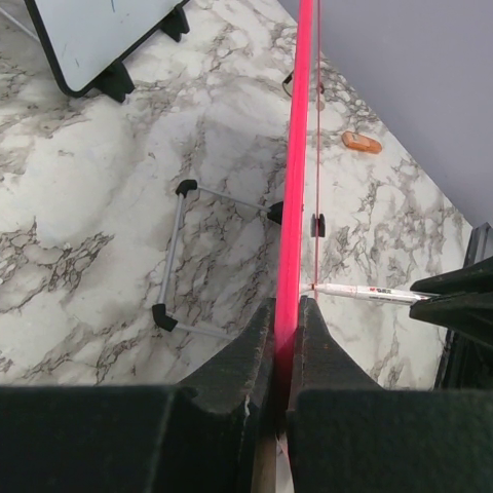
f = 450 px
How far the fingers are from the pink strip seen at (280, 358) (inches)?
~2.3 in
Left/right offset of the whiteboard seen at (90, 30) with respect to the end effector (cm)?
left by 18.2 cm
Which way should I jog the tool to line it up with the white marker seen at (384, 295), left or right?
right
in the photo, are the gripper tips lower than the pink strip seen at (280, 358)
no
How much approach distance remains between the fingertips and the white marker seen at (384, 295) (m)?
~0.093 m
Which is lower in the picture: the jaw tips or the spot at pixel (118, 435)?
the spot at pixel (118, 435)
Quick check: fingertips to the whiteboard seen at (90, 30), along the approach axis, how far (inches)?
~12.3 in
